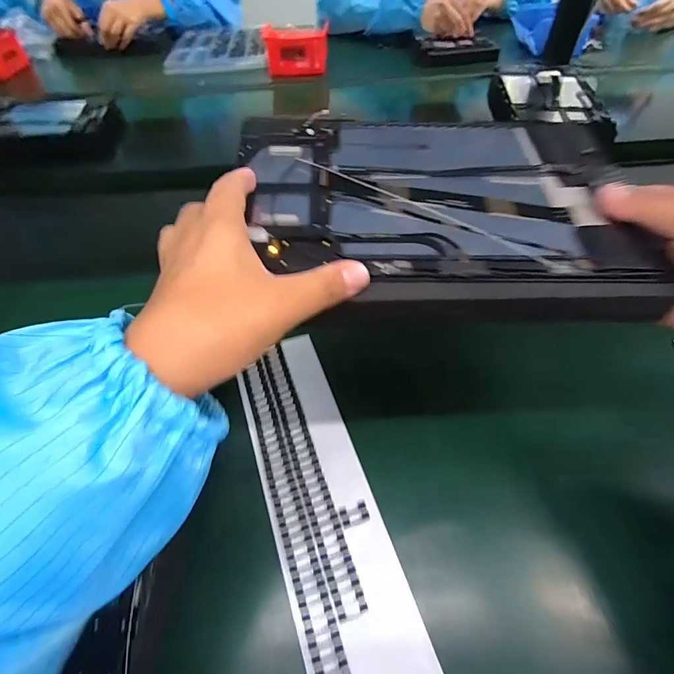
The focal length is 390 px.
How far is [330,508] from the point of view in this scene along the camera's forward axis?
279mm

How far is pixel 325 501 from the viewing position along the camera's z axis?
28.3 cm

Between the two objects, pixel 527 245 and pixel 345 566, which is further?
pixel 345 566

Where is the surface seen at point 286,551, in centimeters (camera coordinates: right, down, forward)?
(-3.4, 14.4, 26.4)

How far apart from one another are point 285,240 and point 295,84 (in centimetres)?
76.6

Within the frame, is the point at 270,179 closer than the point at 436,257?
No

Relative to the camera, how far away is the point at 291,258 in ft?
0.665

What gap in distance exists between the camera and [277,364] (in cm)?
35.5

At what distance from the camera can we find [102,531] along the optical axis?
12.5 cm

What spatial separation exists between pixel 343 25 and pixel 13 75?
2.373ft

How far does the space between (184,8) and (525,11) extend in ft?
2.545

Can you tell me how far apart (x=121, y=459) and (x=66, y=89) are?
1233 mm

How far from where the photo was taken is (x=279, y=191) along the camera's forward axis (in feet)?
0.771

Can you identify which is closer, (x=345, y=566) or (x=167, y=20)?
(x=345, y=566)

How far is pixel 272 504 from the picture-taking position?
11.13 inches

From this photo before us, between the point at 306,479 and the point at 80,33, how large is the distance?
1.148 m

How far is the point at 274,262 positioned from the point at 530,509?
256 millimetres

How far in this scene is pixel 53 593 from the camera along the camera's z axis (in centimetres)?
12.0

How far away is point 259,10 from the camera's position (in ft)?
5.274

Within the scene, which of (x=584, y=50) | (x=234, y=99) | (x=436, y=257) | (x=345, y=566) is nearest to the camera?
(x=436, y=257)

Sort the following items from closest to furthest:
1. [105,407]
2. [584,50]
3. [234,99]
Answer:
[105,407] < [584,50] < [234,99]

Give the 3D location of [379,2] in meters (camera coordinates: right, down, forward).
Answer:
(0.090, -0.710, 0.831)

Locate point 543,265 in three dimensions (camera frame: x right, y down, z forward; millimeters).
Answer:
(106, -37, 202)
